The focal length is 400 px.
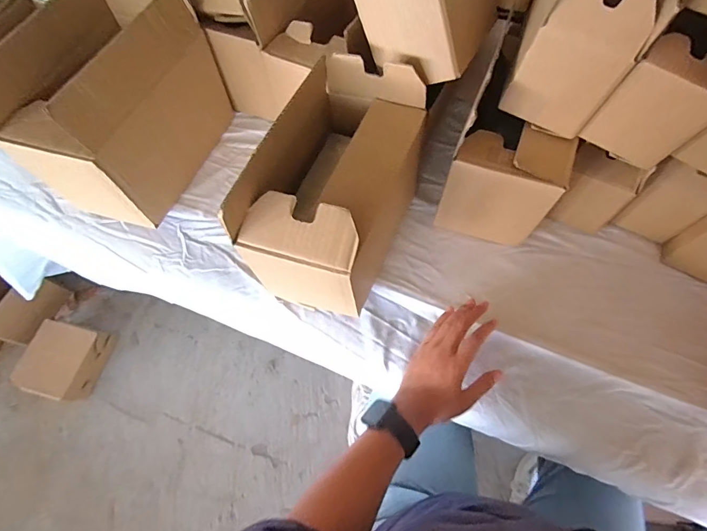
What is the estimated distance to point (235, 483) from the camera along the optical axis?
104.7cm

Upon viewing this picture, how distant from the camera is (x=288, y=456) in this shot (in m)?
1.06

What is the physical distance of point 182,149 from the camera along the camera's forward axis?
0.59 meters

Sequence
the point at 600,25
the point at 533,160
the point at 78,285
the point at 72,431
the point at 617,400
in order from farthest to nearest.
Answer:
the point at 78,285 → the point at 72,431 → the point at 617,400 → the point at 533,160 → the point at 600,25

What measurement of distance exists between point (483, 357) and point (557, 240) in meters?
0.21

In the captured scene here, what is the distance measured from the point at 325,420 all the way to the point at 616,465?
0.75 metres

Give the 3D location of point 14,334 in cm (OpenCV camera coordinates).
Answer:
(-89.0, 17.8, 111.1)

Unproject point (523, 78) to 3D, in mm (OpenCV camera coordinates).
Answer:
(182, -200, 409)

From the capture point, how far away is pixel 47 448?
1105 millimetres

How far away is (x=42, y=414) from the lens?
3.716ft

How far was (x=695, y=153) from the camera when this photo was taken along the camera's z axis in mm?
423

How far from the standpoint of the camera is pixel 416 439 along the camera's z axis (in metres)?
0.45

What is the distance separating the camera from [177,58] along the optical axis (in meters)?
0.51

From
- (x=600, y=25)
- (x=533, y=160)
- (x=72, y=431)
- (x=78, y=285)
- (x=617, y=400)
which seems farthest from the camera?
(x=78, y=285)

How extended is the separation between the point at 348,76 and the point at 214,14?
8.95 inches

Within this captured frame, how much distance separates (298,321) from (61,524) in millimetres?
947

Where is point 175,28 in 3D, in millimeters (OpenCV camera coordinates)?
(-221, -297, 498)

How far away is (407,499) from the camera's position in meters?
0.55

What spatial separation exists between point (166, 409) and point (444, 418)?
3.010ft

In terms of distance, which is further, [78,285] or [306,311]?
[78,285]

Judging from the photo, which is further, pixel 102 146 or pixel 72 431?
pixel 72 431

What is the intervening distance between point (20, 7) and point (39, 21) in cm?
11.3
